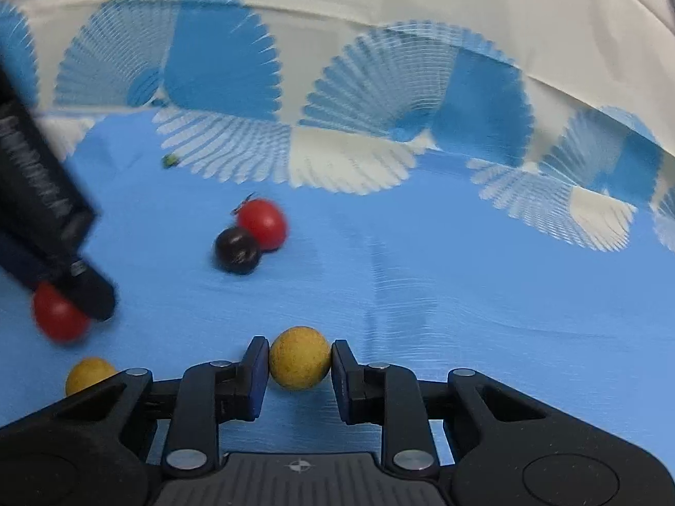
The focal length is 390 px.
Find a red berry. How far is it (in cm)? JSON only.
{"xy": [57, 316], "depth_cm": 13.9}
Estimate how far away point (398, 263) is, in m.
0.24
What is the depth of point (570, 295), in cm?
23.2
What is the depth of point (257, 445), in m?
0.14
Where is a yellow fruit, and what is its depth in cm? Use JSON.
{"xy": [300, 351], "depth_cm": 13.1}
